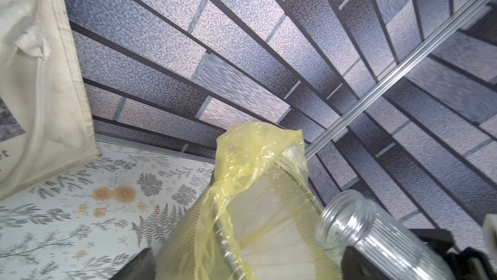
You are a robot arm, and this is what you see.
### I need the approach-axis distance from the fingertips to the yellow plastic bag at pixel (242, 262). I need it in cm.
4.7 cm

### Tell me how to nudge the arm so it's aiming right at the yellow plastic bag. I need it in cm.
left 0.4 cm, then down 7.5 cm

